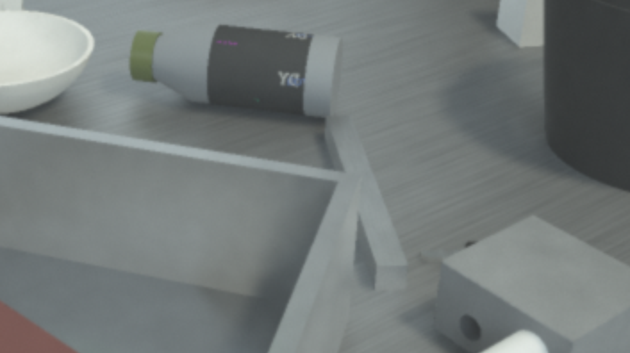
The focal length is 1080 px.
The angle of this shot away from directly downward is 60°.
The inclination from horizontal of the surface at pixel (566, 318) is 0°.
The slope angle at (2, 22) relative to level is 64°.
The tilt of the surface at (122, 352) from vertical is 90°.
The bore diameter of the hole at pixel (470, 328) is 11 mm.
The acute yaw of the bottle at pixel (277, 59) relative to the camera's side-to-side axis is 9°.
